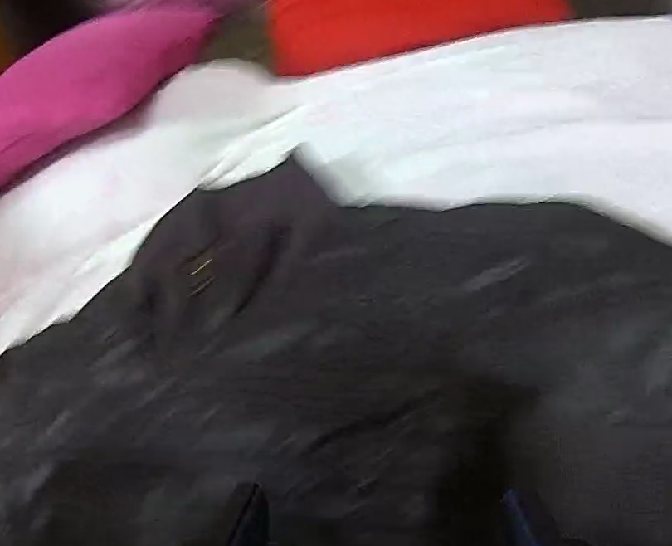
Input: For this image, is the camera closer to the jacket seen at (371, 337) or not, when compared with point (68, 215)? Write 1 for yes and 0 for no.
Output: 1
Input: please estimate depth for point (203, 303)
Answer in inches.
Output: About 12.1 inches.
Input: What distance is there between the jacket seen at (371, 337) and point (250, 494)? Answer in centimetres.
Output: About 12.7 centimetres.
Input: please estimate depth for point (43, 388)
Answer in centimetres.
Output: About 30.8 centimetres.
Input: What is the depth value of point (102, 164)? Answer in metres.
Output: About 0.554 metres.
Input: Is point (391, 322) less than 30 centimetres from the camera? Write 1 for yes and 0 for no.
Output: 1
